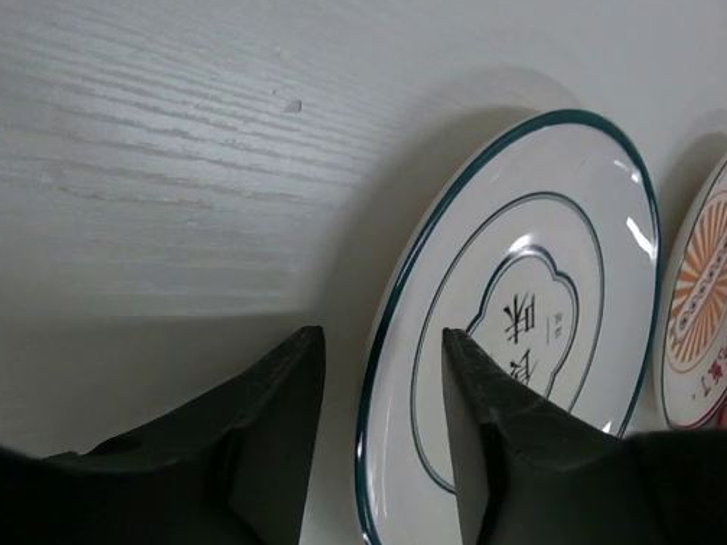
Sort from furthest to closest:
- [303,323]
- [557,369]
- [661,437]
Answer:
[557,369] > [303,323] > [661,437]

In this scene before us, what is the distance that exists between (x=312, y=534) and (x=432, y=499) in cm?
4.9

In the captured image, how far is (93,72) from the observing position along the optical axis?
0.350ft

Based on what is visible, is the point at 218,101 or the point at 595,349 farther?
the point at 595,349

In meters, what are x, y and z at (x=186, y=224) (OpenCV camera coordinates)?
(-0.038, -0.010, 0.124)

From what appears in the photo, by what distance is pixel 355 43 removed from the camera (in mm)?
141

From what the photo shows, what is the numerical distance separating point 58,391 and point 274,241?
55mm

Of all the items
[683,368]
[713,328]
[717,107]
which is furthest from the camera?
[713,328]

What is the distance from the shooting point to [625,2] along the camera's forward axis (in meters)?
0.214

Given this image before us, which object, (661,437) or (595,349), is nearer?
(661,437)

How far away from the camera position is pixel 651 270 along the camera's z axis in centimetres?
25.3

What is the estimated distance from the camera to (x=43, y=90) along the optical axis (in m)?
0.103

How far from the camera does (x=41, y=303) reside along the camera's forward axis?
0.109 m

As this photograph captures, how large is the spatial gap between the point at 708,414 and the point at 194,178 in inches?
14.07

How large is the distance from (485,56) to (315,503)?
5.61 inches

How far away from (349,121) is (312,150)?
1.3 cm

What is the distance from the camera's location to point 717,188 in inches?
11.75

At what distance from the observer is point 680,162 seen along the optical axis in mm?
276

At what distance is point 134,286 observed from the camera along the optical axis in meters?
0.119

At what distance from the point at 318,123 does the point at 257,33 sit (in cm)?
2.4

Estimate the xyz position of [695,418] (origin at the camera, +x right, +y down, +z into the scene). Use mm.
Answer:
(208, 91, 337)

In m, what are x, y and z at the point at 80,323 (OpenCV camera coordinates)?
(-0.056, 0.010, 0.114)

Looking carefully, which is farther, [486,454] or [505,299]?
[505,299]
